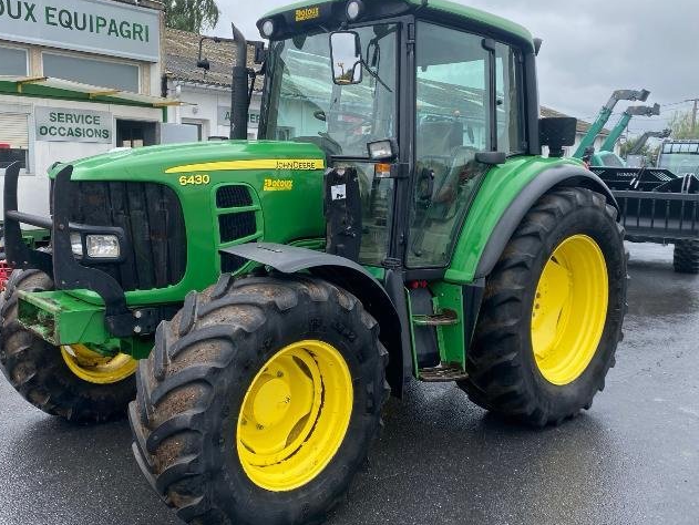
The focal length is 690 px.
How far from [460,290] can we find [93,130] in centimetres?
1088

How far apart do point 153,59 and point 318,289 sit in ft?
42.3

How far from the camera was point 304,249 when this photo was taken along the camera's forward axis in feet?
10.6

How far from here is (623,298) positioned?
15.4ft

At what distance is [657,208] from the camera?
10622 millimetres

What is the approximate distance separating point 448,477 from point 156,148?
2.24 meters

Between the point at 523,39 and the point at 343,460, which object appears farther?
the point at 523,39

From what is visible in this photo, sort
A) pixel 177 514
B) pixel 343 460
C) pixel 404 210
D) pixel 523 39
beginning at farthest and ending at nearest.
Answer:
pixel 523 39, pixel 404 210, pixel 343 460, pixel 177 514

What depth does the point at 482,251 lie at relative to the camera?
3829 millimetres

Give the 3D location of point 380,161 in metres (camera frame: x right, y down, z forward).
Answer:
(0.16, -0.53, 3.61)

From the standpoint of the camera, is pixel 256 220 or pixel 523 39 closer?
pixel 256 220

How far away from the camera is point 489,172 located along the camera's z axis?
4178 millimetres

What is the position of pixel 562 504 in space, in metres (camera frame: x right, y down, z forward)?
(1.02, 1.17, 3.39)

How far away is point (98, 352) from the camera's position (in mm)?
3943

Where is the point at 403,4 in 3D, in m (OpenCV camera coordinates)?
(0.28, -1.32, 3.55)

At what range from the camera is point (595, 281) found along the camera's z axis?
4.73 m

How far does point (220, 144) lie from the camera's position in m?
3.62

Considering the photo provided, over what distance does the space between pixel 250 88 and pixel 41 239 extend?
169 inches

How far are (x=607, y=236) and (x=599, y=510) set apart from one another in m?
1.87

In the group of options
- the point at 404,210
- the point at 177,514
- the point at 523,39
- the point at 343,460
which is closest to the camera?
the point at 177,514

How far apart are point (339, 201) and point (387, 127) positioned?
0.50 meters

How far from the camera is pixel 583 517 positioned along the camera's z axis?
327 cm
